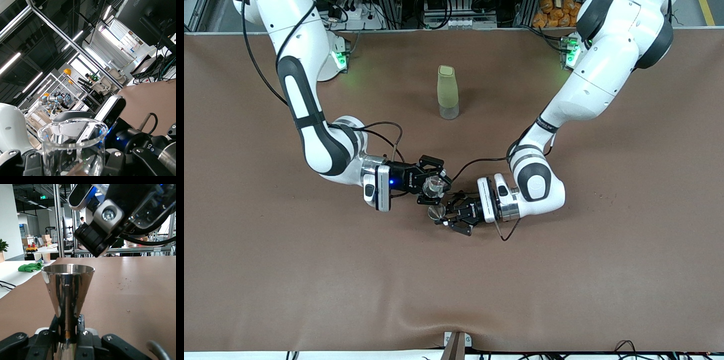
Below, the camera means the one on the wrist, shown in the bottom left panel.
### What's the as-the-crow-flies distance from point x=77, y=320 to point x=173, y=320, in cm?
36 centimeters

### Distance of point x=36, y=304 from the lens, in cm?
49 centimeters

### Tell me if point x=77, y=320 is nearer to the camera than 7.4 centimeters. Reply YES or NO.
NO

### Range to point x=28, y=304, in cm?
48 centimeters

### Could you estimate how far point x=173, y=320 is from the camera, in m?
0.39 meters

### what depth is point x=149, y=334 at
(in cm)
34 centimeters

